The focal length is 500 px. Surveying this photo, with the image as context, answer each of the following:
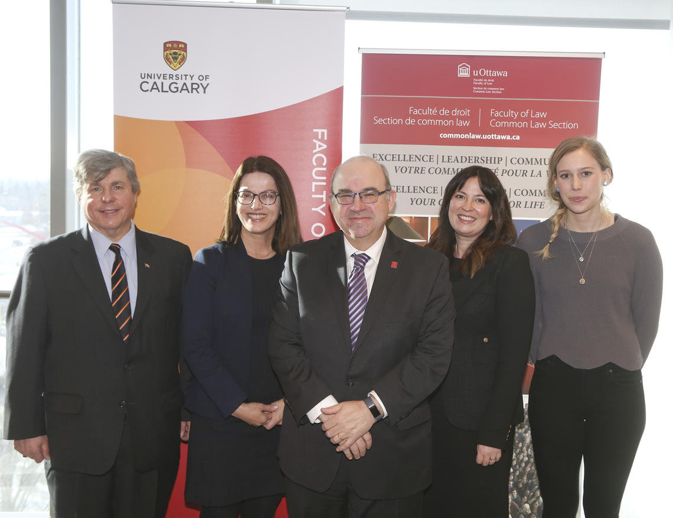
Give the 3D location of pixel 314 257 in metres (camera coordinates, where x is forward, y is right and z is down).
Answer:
(2.03, -0.09, 0.00)

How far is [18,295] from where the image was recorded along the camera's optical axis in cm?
213

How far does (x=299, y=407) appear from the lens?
1879 millimetres

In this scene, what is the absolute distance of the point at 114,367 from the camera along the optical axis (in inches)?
83.3

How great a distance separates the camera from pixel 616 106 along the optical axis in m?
3.72

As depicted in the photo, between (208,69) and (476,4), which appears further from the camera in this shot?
(476,4)

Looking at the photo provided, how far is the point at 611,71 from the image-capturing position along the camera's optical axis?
3719mm

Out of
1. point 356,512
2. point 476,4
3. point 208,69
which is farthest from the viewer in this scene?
point 476,4

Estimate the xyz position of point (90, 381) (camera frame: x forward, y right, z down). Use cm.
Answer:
(210, -103, 52)

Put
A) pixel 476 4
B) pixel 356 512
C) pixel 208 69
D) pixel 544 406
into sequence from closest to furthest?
pixel 356 512 < pixel 544 406 < pixel 208 69 < pixel 476 4

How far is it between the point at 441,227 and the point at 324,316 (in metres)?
0.86

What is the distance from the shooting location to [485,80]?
11.0ft

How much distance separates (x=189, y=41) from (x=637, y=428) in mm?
3234

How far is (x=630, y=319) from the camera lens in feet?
7.79

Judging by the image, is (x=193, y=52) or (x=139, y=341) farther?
(x=193, y=52)

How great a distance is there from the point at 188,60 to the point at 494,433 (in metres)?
2.72

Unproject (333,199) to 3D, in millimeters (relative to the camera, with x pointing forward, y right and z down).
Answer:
(2092, -14, -249)

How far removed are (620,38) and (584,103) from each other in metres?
0.87

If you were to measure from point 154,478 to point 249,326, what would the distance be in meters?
0.81

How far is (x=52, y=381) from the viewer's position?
211 centimetres

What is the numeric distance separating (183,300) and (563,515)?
80.8 inches

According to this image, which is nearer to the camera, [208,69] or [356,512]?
[356,512]

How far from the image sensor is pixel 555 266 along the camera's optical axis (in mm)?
2420
